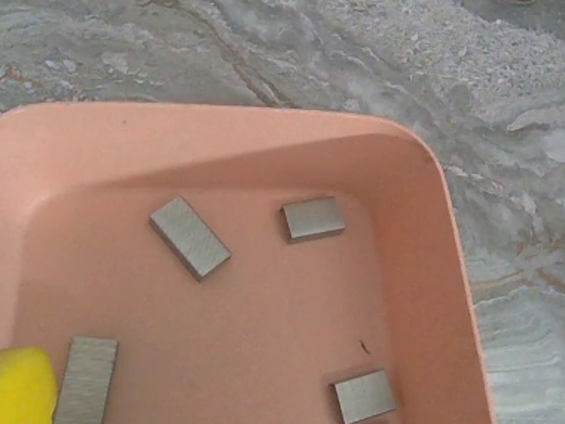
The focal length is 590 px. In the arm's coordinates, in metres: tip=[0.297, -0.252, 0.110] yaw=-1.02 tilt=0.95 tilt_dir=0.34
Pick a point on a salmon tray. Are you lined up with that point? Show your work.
Salmon tray: pixel (201, 140)
Going straight down, the gripper lands at: (234, 419)
Error right in the picture ≈ -0.020 m
Error up in the picture ≈ 0.073 m
Picture right, in the arm's axes = (cos(yaw), sin(yaw)) = (cos(-1.02), sin(-1.02)) = (0.523, -0.852)
Picture up, in the arm's axes = (-sin(yaw), cos(yaw)) = (0.852, 0.523)
Move = error right × picture right + error up × picture up = -0.020 × (0.523, -0.852) + 0.073 × (0.852, 0.523) = (0.052, 0.055) m
Target = tip + move = (0.297, -0.252) + (0.052, 0.055) = (0.349, -0.197) m
Length of the move = √(0.052² + 0.055²) = 0.076 m
Lined up (within 0.02 m)? 0.076 ≥ 0.02, so no
